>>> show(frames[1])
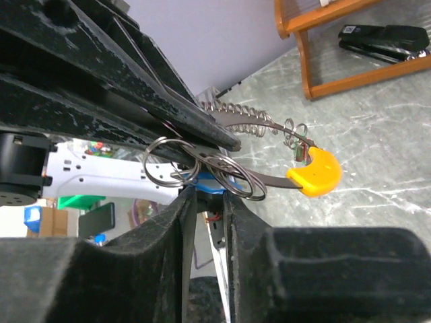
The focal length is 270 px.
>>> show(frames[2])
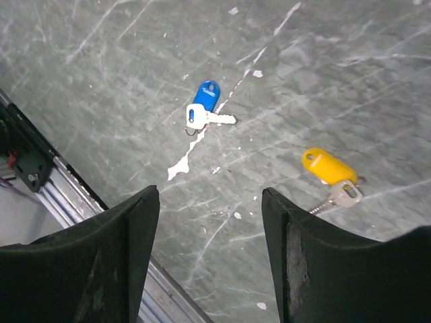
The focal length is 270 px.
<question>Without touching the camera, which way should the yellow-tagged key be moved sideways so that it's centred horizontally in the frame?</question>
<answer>left</answer>
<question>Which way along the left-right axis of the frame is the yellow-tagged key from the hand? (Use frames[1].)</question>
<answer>right</answer>
